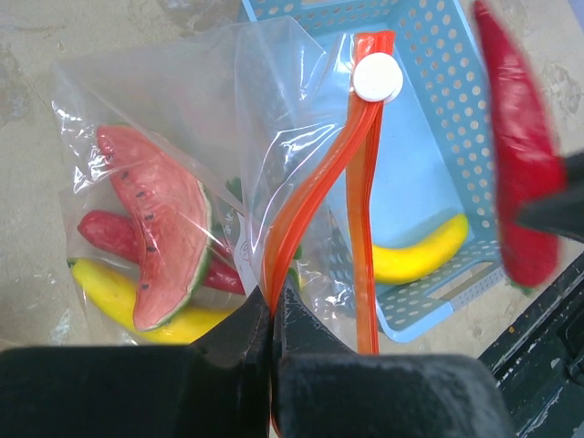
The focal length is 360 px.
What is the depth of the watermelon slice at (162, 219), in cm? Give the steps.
Real size ≈ 12.3 cm
Edge pixels: (146, 138), (180, 307)
Size in pixels = √((180 - 146)² + (307 - 138)²) = 172 px
Distance from the camera = focal length × real size / size in pixels = 360 × 12.3 / 172 = 25.7 cm
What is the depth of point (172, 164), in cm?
25.0
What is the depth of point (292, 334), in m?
0.084
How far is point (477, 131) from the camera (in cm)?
35.7
